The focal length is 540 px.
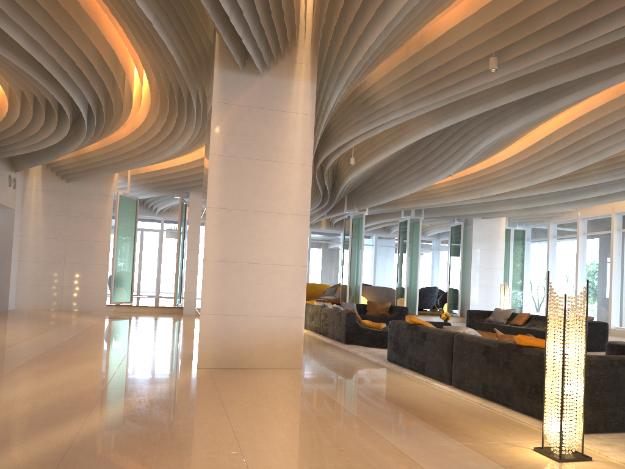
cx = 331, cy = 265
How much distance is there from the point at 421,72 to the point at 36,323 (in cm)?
868

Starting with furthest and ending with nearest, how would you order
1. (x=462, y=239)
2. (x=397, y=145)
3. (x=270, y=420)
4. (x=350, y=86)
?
(x=462, y=239) > (x=397, y=145) > (x=350, y=86) > (x=270, y=420)

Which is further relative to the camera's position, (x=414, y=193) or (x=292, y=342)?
(x=414, y=193)

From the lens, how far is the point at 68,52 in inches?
257

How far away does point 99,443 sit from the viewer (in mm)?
3314

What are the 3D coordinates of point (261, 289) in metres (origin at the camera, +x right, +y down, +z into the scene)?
(-0.84, 0.29, 6.48)

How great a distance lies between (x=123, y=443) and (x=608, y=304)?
15.6 m

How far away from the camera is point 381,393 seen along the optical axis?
530 centimetres

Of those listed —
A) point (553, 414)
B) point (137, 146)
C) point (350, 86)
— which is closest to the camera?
point (553, 414)

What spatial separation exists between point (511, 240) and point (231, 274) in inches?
582

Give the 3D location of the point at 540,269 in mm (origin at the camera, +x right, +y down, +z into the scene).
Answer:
(7261, 112, 18786)

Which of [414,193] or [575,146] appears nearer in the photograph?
[575,146]

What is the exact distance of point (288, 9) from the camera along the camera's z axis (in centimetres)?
603

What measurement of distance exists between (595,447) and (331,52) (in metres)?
5.15

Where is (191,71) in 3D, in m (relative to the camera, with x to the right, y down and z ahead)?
(-1.75, -2.43, 6.75)

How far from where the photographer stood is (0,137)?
1139cm

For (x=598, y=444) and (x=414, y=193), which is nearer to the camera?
(x=598, y=444)

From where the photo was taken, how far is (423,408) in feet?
15.5

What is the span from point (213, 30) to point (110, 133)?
5.19 m

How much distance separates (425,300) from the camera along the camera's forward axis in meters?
21.3

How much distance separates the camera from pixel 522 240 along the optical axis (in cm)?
1923

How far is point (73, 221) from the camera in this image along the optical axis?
1497cm

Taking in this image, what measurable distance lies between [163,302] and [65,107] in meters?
10.6
